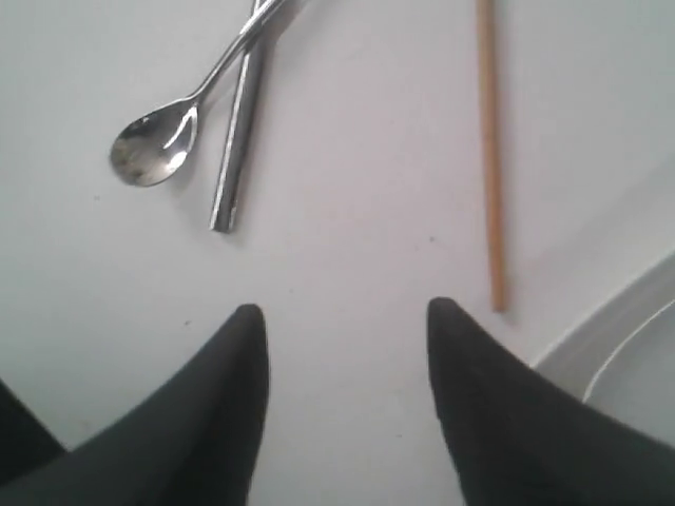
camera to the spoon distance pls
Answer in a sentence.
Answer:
It's about 24.7 centimetres away.
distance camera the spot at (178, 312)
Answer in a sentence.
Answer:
It's about 25.5 centimetres away.
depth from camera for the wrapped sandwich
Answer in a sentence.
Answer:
I can't tell, because I don't see any wrapped sandwich.
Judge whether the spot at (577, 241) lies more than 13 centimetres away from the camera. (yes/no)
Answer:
Yes
